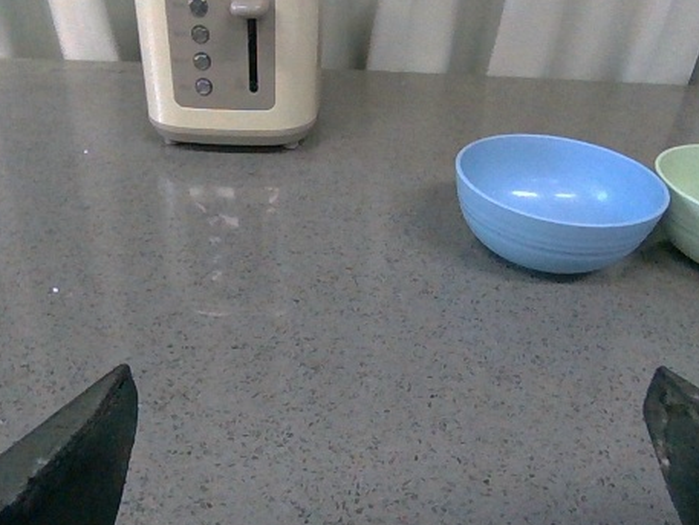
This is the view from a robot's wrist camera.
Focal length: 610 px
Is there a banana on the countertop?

No, there is no banana on the countertop.

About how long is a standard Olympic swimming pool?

50 metres

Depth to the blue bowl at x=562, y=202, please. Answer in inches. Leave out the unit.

17.8

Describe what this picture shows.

A cream toaster, a blue bowl and part of a pale green bowl sit on a speckled grey surface in front of a pale curtain, with dark gripper fingers at the lower edges.

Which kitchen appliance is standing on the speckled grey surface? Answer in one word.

Toaster

